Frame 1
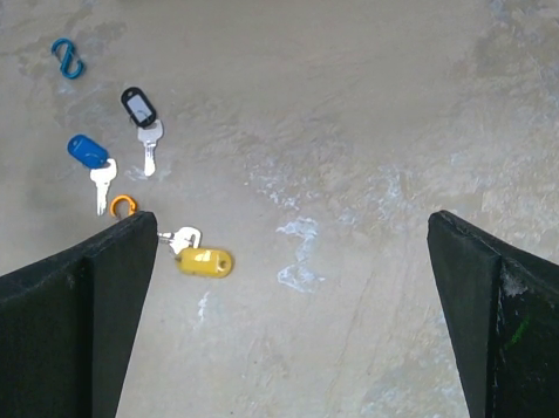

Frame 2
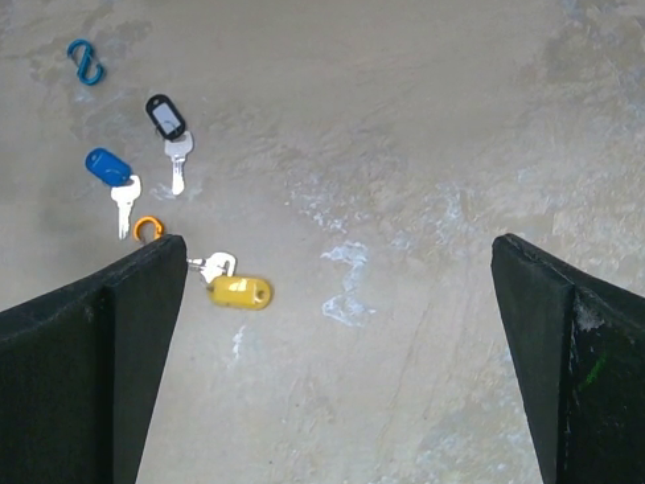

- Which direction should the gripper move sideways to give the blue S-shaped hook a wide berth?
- right
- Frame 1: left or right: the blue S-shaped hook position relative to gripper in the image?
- left
